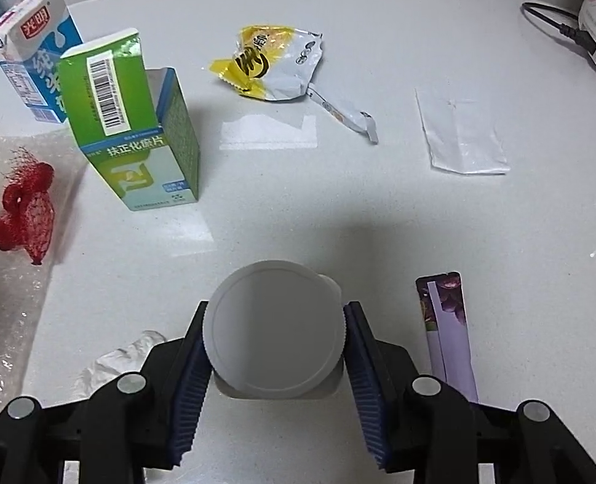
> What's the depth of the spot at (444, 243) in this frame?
21.9 centimeters.
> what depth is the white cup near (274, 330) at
8.9 centimeters.
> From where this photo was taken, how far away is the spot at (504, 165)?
24.2 centimeters.
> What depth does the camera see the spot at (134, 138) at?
17.0 centimeters.
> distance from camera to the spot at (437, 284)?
20.7 centimeters.
